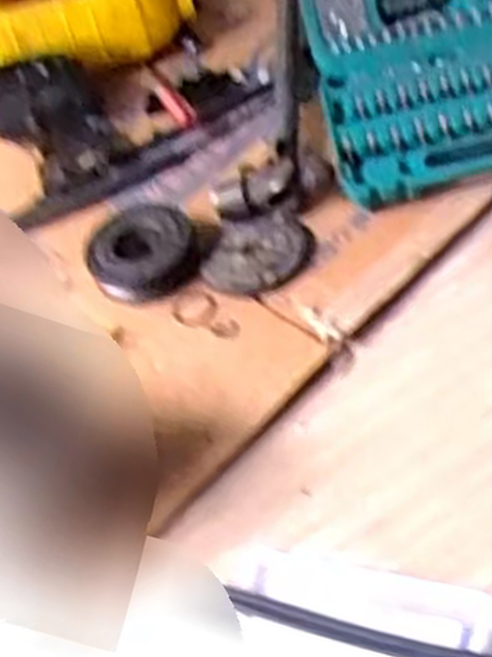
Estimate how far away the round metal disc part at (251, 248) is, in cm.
101.3
